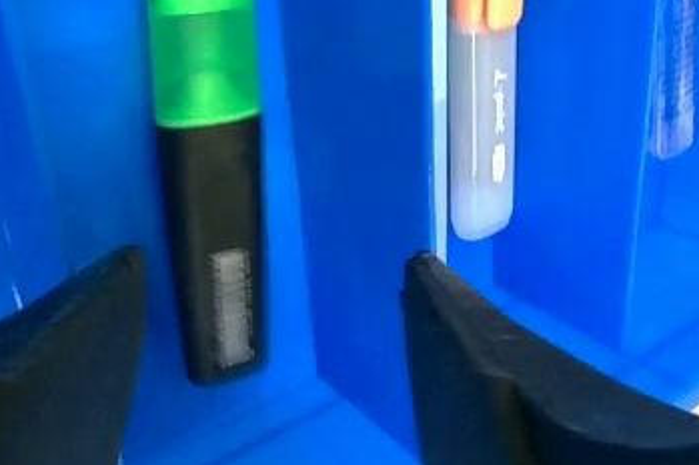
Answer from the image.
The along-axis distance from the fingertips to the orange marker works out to ninety-seven millimetres.
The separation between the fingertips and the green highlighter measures fifty millimetres.
